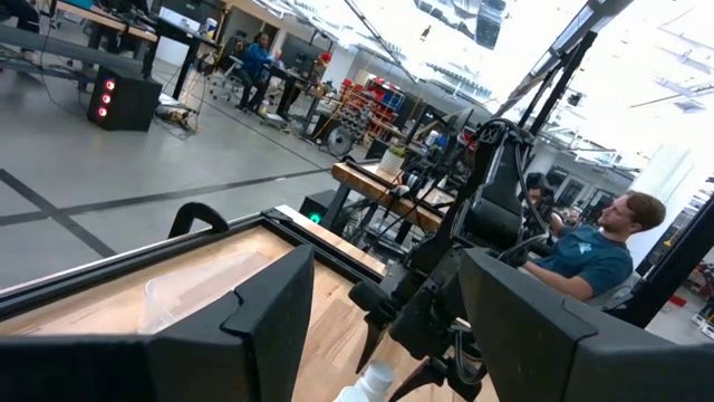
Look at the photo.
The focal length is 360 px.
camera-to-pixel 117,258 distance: 0.51 metres
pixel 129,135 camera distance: 3.39 metres
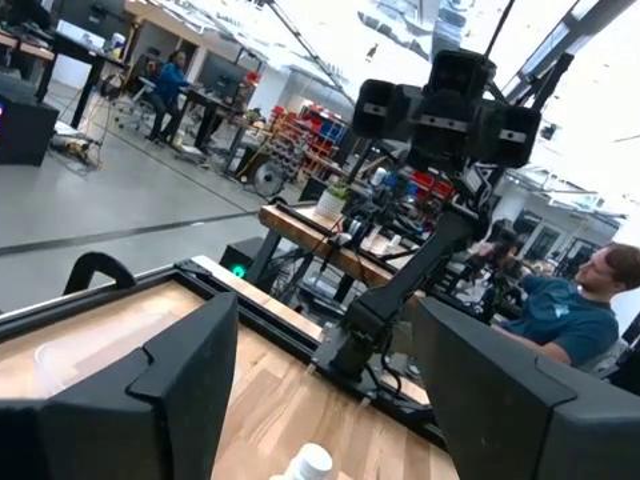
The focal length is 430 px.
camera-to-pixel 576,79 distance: 4.41 metres
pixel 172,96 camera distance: 5.32 metres
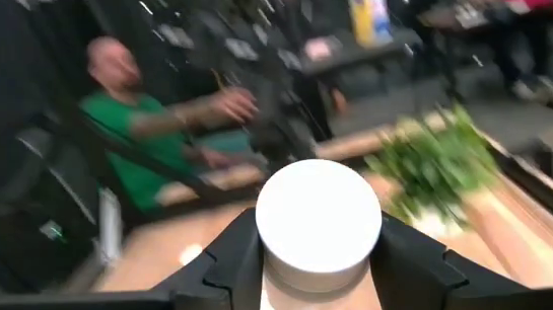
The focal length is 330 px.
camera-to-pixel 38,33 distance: 2.43 metres
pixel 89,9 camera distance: 2.57 metres
